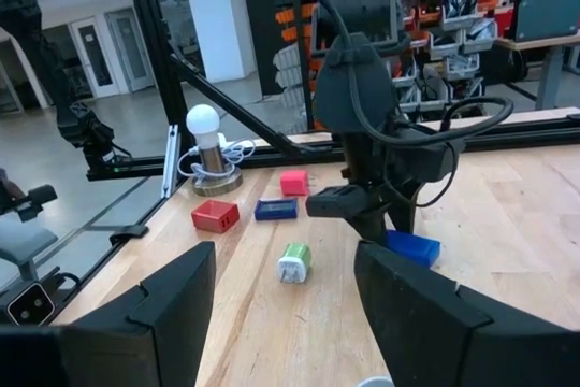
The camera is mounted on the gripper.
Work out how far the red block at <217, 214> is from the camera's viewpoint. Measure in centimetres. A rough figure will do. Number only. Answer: 50
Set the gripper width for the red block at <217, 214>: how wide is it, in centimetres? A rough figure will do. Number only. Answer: 7
